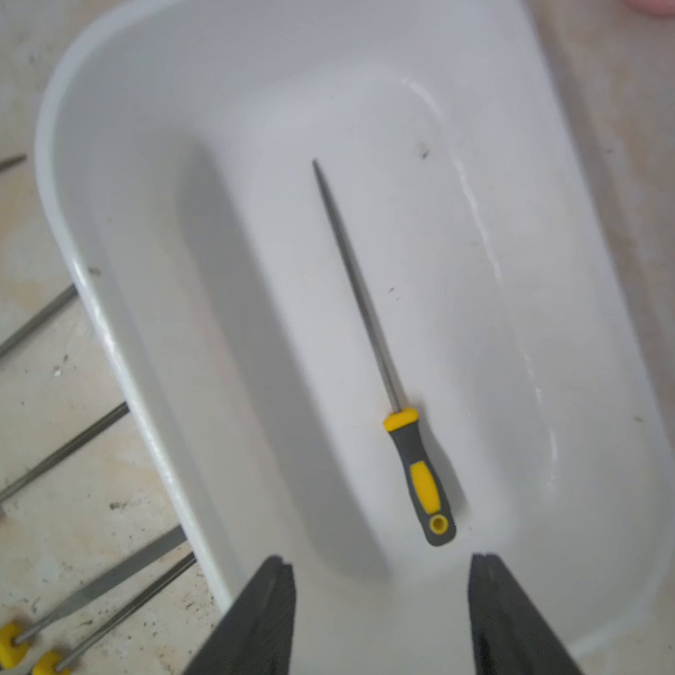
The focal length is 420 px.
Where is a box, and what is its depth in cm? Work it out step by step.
Location: (53, 121)
Edge pixels: (127, 400), (604, 239)
Size in pixels = sqrt((604 - 127)^2 + (400 - 239)^2) = 503 px
Actual size ≈ 16.4 cm
Distance from the camera = focal length * actual size / size in pixels = 420 * 16.4 / 503 = 13.7 cm
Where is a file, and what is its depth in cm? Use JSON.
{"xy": [363, 302], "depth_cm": 19.7}
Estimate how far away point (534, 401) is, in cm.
20.1
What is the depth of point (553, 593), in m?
0.174
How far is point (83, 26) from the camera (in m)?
0.186
